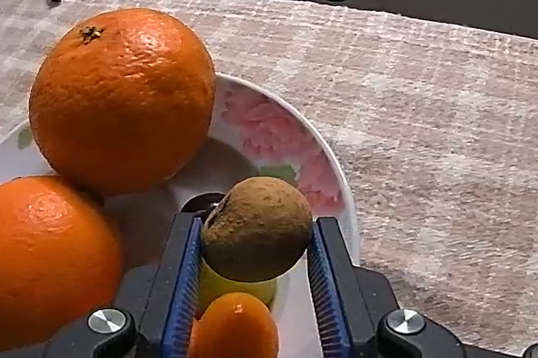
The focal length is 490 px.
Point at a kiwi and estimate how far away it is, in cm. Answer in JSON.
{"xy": [257, 229], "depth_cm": 10.9}
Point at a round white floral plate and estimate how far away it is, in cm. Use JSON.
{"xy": [257, 134], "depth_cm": 19.4}
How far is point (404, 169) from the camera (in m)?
0.199
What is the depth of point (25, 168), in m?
0.211
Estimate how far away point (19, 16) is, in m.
0.359
